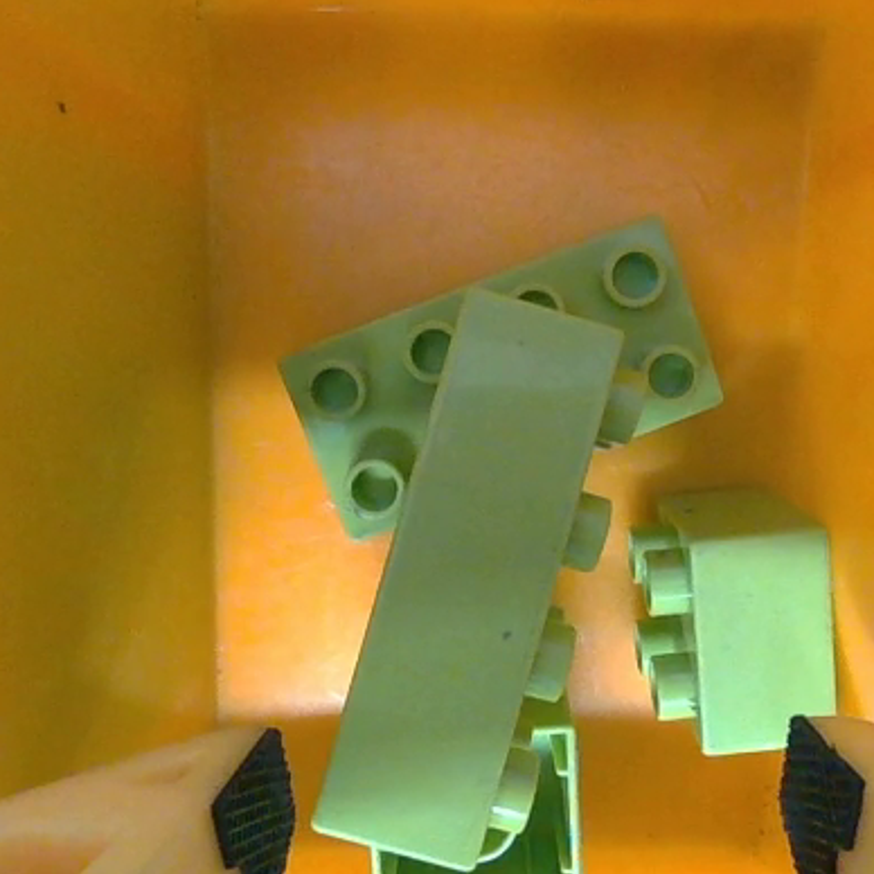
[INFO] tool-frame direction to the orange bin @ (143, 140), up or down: Up.
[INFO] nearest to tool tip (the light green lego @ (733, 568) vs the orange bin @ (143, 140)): The light green lego.
